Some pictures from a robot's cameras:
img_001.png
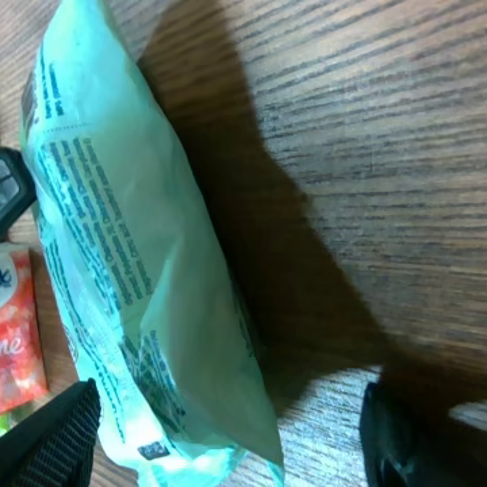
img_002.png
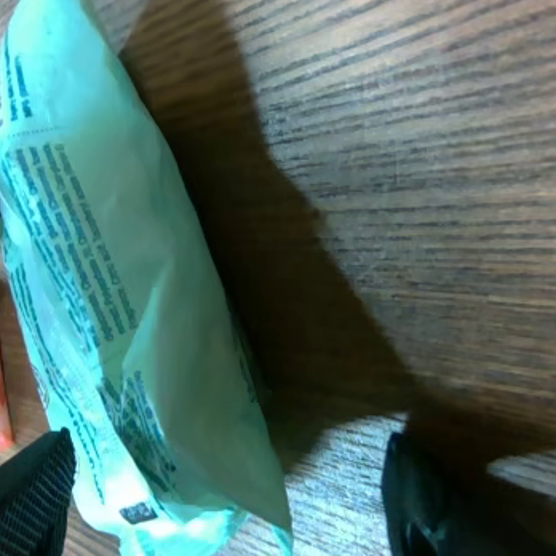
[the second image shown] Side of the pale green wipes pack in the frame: left.
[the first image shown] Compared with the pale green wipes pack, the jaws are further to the right in the image.
